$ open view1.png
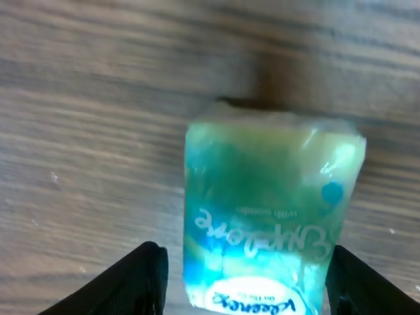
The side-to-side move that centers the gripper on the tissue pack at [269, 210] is 0.008 meters right.
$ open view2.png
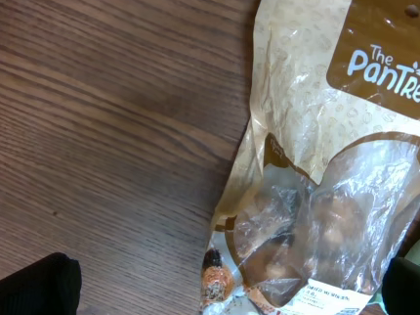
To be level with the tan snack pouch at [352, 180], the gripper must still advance 0.081 meters.
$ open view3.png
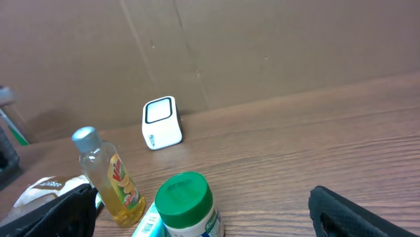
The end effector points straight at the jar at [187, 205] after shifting 0.023 meters left and 0.111 meters down.
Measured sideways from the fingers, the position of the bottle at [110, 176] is 0.142 meters left.
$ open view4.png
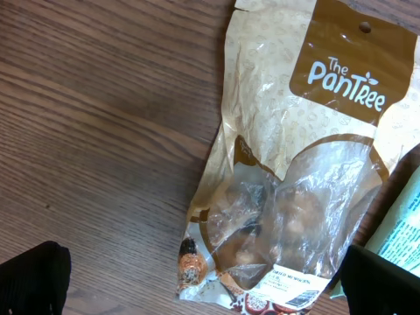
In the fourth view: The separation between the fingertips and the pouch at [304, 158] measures 0.105 meters.
